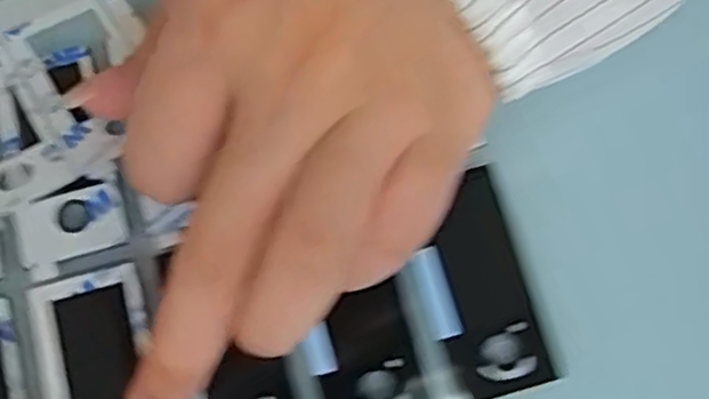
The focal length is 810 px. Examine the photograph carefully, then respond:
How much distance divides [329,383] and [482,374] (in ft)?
0.127

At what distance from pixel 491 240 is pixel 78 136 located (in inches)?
4.33

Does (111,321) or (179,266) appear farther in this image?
(111,321)

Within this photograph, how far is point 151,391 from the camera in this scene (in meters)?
0.190

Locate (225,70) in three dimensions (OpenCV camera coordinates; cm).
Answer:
(-2.6, -2.6, 16.7)

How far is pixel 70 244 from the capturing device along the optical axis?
0.217 m

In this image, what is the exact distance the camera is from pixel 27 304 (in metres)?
0.212

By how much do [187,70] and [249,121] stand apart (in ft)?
0.057

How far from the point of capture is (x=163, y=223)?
0.712 ft

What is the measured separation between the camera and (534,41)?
180mm

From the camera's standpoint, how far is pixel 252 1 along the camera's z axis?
164 millimetres

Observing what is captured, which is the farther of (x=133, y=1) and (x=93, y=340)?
(x=133, y=1)

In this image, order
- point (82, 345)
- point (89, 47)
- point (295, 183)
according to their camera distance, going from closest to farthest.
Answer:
point (295, 183), point (82, 345), point (89, 47)

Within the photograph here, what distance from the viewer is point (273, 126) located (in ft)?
0.540

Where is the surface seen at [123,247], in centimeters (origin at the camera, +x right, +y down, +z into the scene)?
(-6.0, 1.3, 21.6)

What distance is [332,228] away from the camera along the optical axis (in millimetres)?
160

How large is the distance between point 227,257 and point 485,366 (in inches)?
2.95

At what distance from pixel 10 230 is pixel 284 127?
9.6 centimetres

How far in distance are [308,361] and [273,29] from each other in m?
0.085

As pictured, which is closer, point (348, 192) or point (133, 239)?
point (348, 192)

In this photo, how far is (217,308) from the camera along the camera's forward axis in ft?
0.565

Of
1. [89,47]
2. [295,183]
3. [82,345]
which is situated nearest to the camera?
[295,183]

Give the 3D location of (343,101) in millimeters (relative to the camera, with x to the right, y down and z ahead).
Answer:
(-2, -20, 167)
